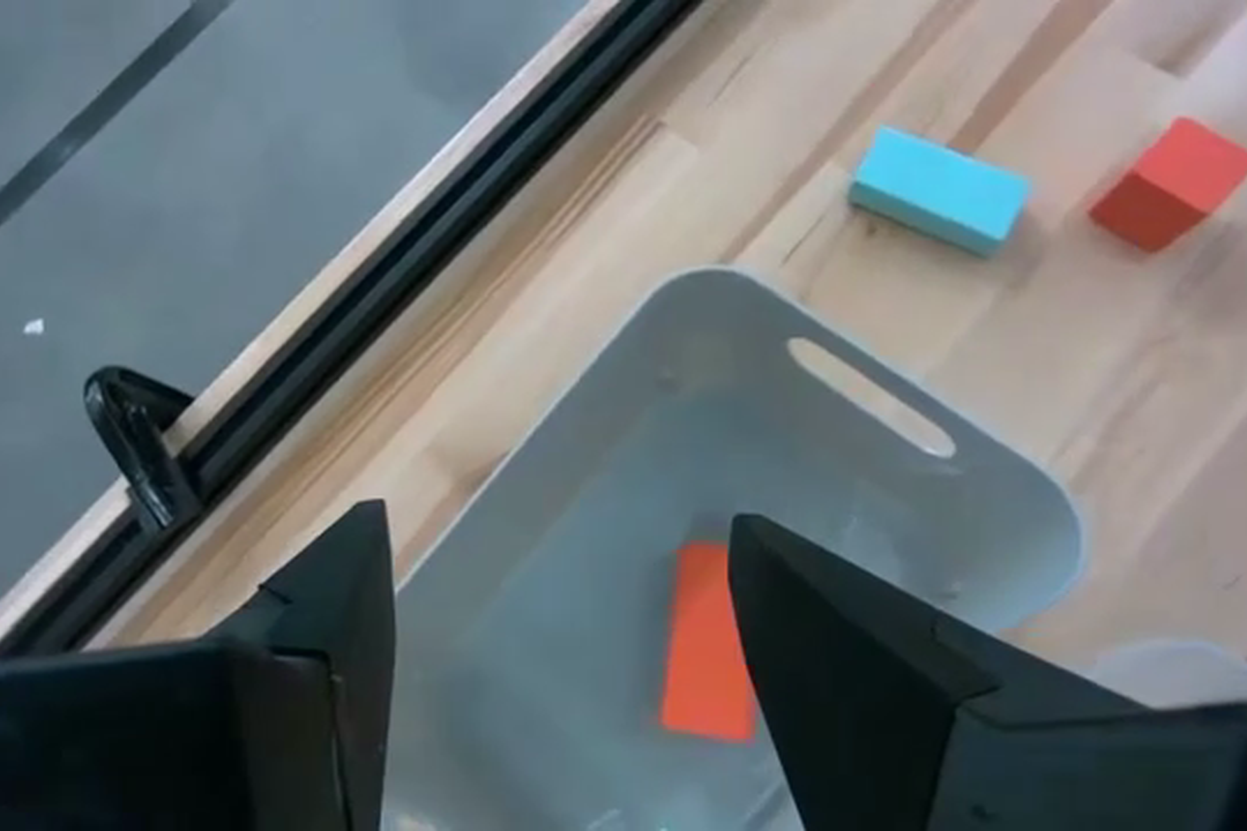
Which appears later when sweeping across the photo from right to left, the cube located at (924, 185) or the red block located at (1185, 174)?
A. the red block
B. the cube
B.
Hit the red block located at (1185, 174) sideways toward the nearest side edge of the frame. Which way is that, right or left?
A. right
B. left
A.
